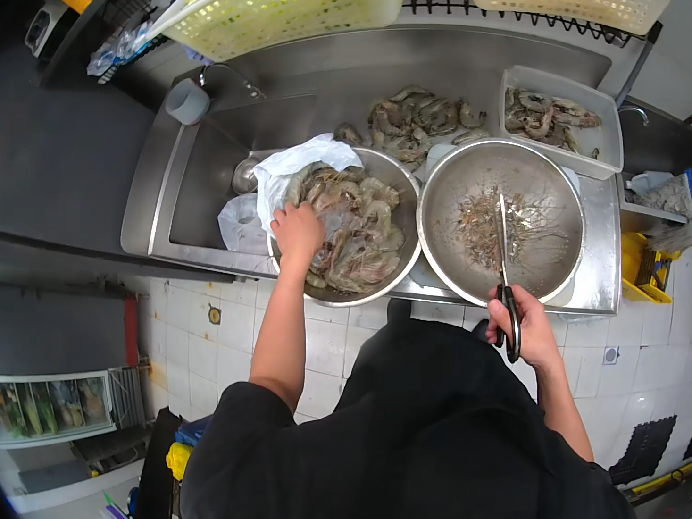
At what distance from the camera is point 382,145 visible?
69.9 centimetres

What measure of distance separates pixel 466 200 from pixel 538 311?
329mm

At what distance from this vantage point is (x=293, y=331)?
0.46 m

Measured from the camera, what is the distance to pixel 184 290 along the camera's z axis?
194.6cm

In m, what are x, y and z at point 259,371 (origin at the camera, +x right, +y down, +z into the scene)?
(-0.136, 0.170, 0.409)

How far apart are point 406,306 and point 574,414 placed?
1138 mm

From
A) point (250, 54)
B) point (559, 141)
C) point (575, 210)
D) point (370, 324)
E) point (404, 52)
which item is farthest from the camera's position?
point (370, 324)

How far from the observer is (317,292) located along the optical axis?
0.61 meters

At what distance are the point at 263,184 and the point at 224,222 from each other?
564 mm

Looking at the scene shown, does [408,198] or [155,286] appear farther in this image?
[155,286]

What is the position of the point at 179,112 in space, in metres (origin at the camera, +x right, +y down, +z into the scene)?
(-0.645, -0.539, 0.861)

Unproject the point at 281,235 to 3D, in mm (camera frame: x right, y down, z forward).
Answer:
(-122, -44, 535)

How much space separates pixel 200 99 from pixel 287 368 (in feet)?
3.27

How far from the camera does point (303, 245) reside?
0.49m

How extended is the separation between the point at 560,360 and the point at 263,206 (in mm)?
615

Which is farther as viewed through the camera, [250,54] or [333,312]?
[333,312]

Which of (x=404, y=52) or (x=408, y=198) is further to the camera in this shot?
(x=404, y=52)

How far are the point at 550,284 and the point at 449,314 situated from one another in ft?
3.16

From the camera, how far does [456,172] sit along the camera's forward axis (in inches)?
22.04

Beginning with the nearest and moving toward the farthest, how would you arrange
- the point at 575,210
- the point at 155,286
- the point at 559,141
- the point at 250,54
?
1. the point at 575,210
2. the point at 559,141
3. the point at 250,54
4. the point at 155,286

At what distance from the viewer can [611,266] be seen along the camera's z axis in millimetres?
489

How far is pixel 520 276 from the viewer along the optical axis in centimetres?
53.4

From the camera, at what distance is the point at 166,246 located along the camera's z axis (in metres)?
0.91
